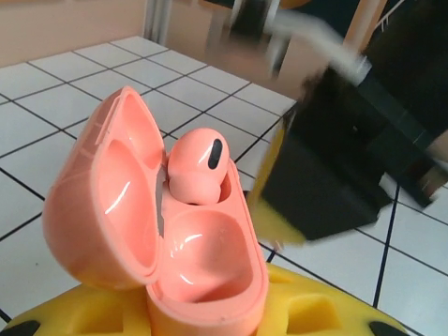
To grasp the earbud seen at (198, 159), what opening width is needed? (Unit: centimeters) Format: JSON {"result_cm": 1.5}
